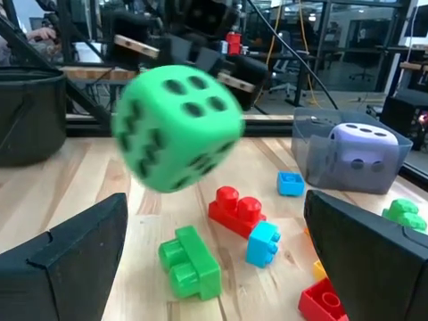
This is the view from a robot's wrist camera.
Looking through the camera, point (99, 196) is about 384 millimetres away.
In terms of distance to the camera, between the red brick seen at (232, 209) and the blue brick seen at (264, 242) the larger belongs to the red brick.
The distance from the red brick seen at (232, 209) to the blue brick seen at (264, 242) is 74 millimetres.
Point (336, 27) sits 4793 millimetres from the camera.
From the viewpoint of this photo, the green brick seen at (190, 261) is 252 millimetres away.
